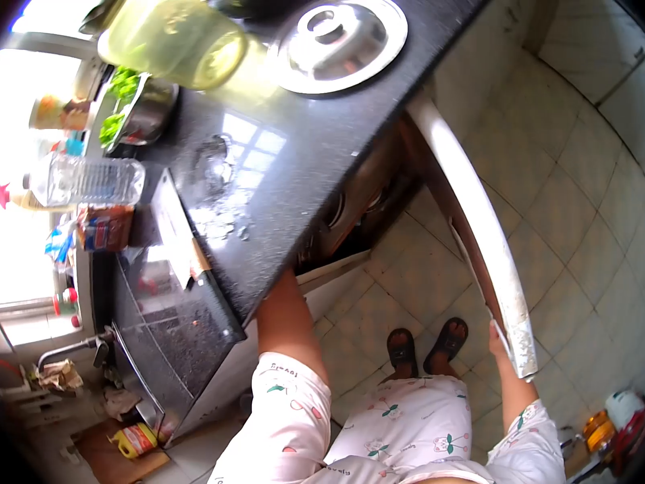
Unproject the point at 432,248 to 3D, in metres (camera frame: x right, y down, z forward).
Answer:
(0.413, 0.028, 0.865)

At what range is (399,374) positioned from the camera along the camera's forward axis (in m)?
0.891

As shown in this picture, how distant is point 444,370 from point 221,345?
0.813 m

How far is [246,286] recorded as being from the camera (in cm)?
26.0

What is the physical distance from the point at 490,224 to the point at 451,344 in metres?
0.812

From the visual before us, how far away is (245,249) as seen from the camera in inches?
10.07

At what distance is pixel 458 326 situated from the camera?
823 mm

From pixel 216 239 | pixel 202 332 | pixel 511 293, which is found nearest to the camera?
pixel 511 293

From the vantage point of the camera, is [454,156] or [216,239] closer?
[454,156]

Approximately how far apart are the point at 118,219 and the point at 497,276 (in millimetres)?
585

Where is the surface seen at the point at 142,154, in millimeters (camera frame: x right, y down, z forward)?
(-380, -180, 394)

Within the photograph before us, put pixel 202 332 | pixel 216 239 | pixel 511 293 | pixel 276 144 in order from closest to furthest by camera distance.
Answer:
pixel 511 293, pixel 276 144, pixel 216 239, pixel 202 332

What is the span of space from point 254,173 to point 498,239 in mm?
245

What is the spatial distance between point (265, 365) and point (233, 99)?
346 millimetres

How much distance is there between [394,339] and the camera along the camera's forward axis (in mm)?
922

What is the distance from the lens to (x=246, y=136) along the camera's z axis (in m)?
0.248

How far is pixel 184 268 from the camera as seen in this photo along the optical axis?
300 mm

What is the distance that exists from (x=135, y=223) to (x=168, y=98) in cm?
26.0

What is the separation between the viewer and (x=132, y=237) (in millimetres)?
415

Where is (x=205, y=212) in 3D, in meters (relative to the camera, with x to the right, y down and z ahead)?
(-0.146, -0.035, 0.282)

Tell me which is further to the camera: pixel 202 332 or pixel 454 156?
pixel 202 332

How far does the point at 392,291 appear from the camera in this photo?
3.160ft
